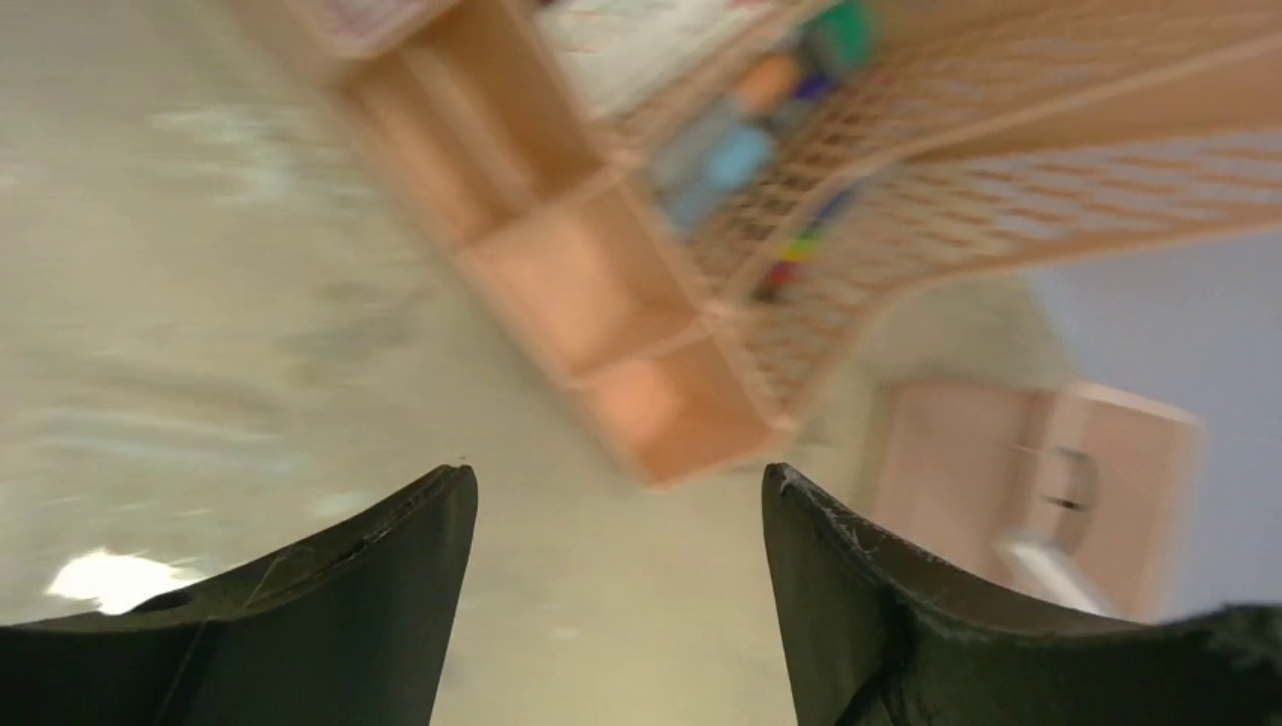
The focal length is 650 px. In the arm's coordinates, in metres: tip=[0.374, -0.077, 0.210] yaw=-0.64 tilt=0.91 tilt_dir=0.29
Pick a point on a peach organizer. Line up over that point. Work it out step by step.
Peach organizer: pixel (1057, 129)
Where the gripper would land: (377, 376)
Offset right in the picture: about 0.351 m
Offset up in the picture: about 0.134 m
Picture right, in the arm's axes = (cos(yaw), sin(yaw)) = (cos(-0.64), sin(-0.64)) = (0.802, -0.597)
Picture up, in the arm's axes = (-sin(yaw), cos(yaw)) = (0.597, 0.802)
Move = offset right * picture right + offset up * picture up = 0.351 * (0.802, -0.597) + 0.134 * (0.597, 0.802) = (0.361, -0.102) m
Target = tip + move = (0.374, -0.077) + (0.361, -0.102) = (0.735, -0.179) m
Length of the move = sqrt(0.361^2 + (-0.102)^2) = 0.375 m
Lined up before the move (within 0.02 m)? 0.375 >= 0.02, so no
